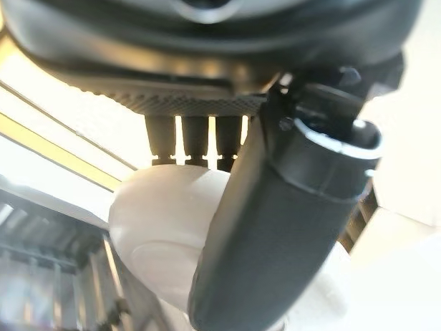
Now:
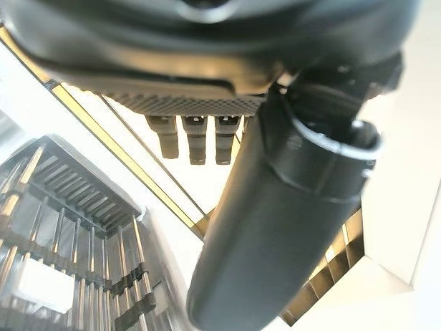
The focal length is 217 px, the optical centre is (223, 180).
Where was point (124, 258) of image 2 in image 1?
[101, 295]
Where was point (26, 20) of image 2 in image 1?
on the gripper
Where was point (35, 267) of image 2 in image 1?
out of view
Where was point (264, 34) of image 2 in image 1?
on the gripper
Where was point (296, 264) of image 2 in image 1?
on the gripper
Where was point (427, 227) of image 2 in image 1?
out of view
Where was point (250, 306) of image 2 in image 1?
moved
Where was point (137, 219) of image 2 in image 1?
[113, 240]
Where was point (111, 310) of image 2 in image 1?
out of view
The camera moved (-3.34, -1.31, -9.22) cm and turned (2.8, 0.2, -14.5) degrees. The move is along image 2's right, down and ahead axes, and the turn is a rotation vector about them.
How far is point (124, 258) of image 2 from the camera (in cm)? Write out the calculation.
Match in image 1: (101, 295)
Lens distortion: small
Corrected for the turn = (101, 295) rotated by (-2.8, -0.2, 14.5) degrees = (70, 273)
Shift in x = 70 − 124 = -54 px
Pixels from centre = 70 − 223 = -153 px
Depth = (focal length × move right − pixels from centre × move ahead) ÷ shift = (217 × (-3.34) − (-153) × (-9.22)) ÷ (-54) = (-724.78 − 1410.66) ÷ (-54) = -2135.44 ÷ (-54) = 39.5 cm
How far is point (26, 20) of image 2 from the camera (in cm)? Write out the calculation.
Match in image 1: it moves with the camera, so can't triangulate
Estimated depth ≈ 4.1 cm
